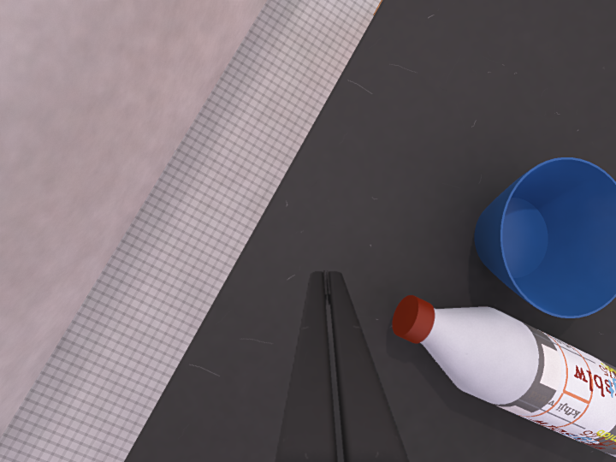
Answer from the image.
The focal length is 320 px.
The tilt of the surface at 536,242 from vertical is 90 deg.
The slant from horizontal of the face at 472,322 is 51 deg.
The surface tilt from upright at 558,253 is 24 deg.
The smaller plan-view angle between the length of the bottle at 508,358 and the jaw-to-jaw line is 26 deg.
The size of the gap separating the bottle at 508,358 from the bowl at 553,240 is 1.5 cm.
